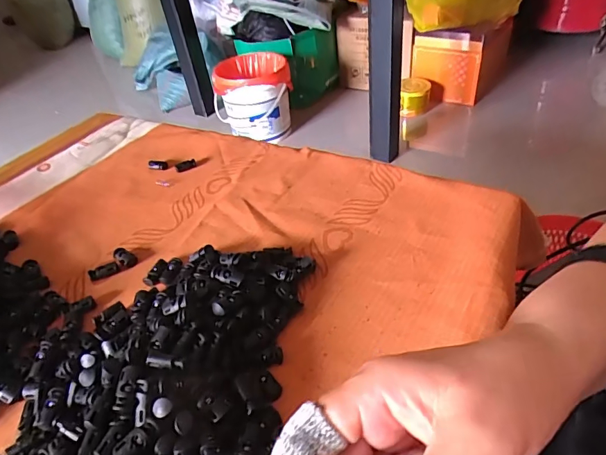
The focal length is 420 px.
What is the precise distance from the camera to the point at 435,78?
5.444 ft

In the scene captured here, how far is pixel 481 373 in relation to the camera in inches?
6.52

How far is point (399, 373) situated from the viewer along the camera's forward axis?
0.570ft

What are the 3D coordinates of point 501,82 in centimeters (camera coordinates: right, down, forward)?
(83.5, -61.0, 177.2)

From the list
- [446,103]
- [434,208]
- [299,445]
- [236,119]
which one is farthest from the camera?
[446,103]

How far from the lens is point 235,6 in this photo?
5.414 feet

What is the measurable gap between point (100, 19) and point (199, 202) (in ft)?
7.52

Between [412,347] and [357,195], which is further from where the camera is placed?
[357,195]

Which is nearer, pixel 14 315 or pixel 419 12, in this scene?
pixel 14 315

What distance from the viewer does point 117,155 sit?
59.8cm

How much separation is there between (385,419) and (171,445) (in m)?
0.14

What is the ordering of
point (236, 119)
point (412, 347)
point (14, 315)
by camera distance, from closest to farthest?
point (412, 347)
point (14, 315)
point (236, 119)

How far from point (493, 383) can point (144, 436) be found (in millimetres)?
192

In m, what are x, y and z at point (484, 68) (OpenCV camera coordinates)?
(0.695, -0.610, 1.618)

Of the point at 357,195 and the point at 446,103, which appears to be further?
the point at 446,103

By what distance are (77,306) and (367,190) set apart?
30.7 centimetres

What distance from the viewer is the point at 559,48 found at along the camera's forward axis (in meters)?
2.06

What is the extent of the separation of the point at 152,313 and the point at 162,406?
0.349 ft

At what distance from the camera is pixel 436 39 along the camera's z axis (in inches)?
62.90

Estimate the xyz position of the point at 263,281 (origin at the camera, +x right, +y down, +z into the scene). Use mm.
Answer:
(-34, 45, 355)

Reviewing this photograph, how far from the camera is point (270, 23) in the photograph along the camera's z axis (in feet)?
5.09

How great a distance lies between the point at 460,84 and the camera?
5.466ft

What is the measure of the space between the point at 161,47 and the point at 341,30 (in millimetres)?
746
